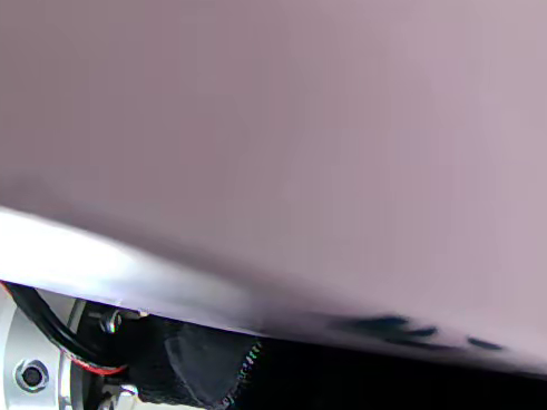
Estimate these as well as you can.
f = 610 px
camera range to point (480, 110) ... 7 centimeters
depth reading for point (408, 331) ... 7 centimeters
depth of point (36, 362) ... 23 centimeters
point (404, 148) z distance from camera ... 6 centimeters
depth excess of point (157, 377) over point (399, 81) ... 17 centimeters
